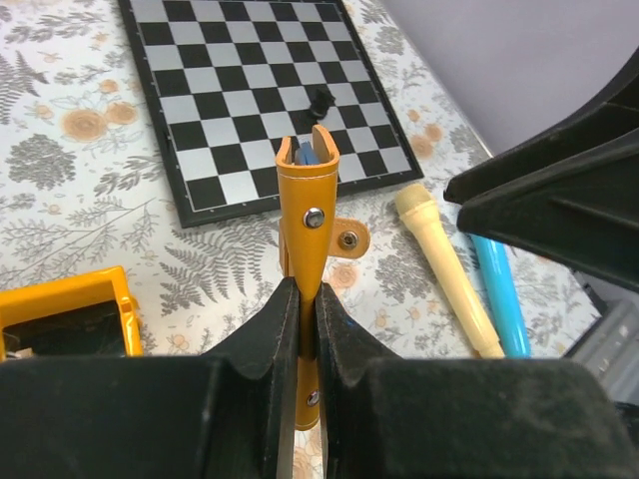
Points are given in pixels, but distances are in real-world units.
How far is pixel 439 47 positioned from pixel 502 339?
1.569 feet

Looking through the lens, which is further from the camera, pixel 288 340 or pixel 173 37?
pixel 173 37

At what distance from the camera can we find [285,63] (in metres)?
0.51

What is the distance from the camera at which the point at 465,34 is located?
60.5 cm

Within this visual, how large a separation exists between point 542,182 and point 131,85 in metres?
0.45

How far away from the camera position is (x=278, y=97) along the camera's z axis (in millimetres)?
485

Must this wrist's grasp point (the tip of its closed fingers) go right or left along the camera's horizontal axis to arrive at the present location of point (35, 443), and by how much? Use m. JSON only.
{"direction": "left", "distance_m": 0.019}

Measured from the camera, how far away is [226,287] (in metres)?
0.41

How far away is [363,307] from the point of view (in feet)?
1.47

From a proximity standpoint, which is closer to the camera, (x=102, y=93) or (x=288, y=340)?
(x=288, y=340)

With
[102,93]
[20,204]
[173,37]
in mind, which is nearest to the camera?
[20,204]

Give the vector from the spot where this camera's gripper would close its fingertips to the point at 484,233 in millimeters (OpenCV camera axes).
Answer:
(76, -22, 19)

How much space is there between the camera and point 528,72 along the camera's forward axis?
559 millimetres

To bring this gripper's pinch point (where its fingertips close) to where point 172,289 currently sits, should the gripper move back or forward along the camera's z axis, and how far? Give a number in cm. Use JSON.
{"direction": "forward", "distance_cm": 23.8}

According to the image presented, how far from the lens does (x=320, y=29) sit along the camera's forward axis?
0.55 meters

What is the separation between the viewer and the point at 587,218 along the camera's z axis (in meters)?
0.15

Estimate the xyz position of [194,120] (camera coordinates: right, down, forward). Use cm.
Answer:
(-13.2, -13.7, 43.6)

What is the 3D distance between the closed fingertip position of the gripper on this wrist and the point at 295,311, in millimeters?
32

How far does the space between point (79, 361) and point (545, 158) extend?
0.723 ft

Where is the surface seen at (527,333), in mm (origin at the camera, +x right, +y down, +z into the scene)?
(286, 121, 515)

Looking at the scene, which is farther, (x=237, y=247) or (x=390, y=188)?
(x=390, y=188)

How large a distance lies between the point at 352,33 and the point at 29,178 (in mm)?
459

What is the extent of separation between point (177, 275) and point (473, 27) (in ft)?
1.85

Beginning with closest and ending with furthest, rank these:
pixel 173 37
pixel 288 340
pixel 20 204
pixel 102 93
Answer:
pixel 288 340, pixel 20 204, pixel 102 93, pixel 173 37

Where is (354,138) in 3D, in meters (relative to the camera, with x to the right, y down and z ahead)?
(0.055, -0.134, 0.503)

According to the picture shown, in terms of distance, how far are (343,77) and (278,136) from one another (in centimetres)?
14.7

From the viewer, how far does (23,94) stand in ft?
1.33
